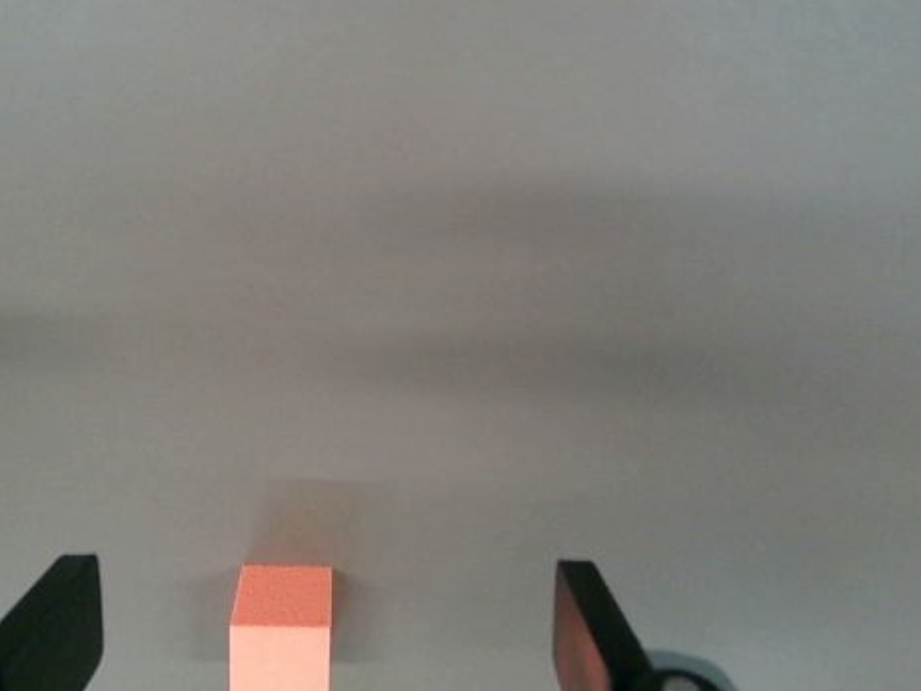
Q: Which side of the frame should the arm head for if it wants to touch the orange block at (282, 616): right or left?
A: left
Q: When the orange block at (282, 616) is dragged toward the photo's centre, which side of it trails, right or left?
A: left
